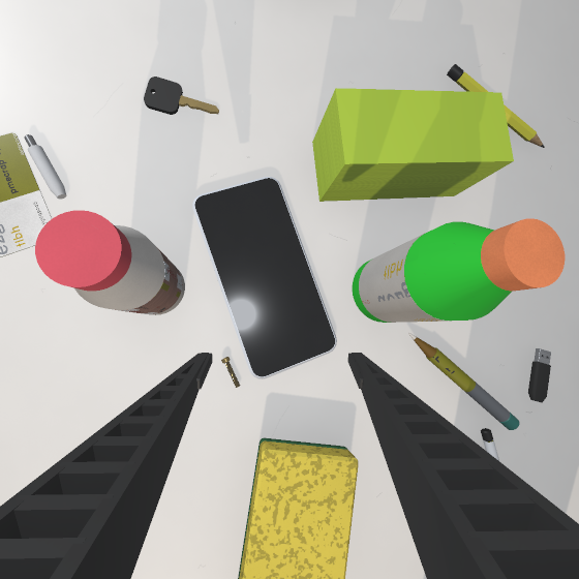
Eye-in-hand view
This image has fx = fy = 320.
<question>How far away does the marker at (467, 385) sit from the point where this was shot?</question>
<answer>Approximately 268 mm.</answer>
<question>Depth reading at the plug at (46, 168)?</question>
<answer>Approximately 234 mm.</answer>
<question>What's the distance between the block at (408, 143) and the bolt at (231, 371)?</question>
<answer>Approximately 207 mm.</answer>
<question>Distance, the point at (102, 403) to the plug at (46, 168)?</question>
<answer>Approximately 175 mm.</answer>
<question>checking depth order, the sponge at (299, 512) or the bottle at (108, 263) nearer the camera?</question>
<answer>The bottle.</answer>
